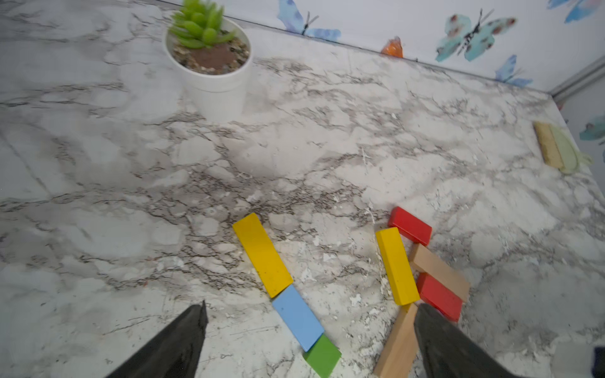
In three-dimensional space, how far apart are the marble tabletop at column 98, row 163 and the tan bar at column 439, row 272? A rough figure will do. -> About 0.45 m apart.
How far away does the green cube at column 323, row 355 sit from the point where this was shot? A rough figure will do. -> Maybe 0.23 m.
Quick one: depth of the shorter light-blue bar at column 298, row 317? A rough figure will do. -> About 0.23 m.
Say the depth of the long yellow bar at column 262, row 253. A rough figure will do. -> 0.25 m, roughly.
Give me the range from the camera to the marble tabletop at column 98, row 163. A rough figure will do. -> I'd estimate 0.25 m.
